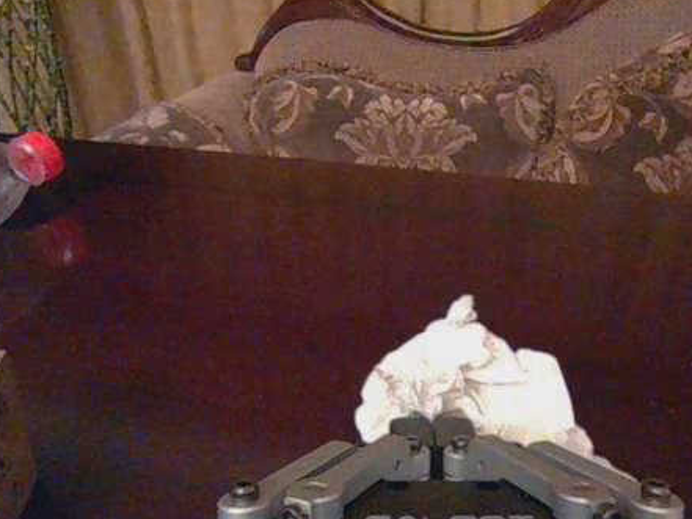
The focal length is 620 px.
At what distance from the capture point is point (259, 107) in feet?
4.840

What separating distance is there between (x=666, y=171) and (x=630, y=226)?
94.3 cm

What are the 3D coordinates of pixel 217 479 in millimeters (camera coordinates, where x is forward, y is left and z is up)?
(225, 47, -80)

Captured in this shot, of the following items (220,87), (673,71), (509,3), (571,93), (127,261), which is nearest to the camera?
(127,261)

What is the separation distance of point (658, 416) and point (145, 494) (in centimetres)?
20.0

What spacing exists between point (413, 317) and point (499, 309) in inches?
1.76

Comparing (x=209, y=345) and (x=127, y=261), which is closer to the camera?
(x=209, y=345)

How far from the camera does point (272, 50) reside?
5.439 ft

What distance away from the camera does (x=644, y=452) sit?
0.220m

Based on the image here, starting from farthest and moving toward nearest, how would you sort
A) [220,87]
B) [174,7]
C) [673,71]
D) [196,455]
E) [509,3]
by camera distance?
[174,7], [509,3], [220,87], [673,71], [196,455]

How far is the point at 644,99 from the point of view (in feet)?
3.944

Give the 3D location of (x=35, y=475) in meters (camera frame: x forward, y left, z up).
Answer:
(0.229, 0.113, -0.079)

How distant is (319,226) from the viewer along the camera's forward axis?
0.401 meters

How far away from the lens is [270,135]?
57.23 inches

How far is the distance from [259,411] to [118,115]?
256.7cm

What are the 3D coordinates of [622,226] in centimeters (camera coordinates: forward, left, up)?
(37.8, -17.6, 2.1)

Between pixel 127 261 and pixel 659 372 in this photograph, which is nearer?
pixel 659 372

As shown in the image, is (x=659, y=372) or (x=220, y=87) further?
(x=220, y=87)

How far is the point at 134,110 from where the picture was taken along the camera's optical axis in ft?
8.333

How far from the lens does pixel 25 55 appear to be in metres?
1.867

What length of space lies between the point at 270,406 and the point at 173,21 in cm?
233.4

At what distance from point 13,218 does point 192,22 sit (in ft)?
6.821

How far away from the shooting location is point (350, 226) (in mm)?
398
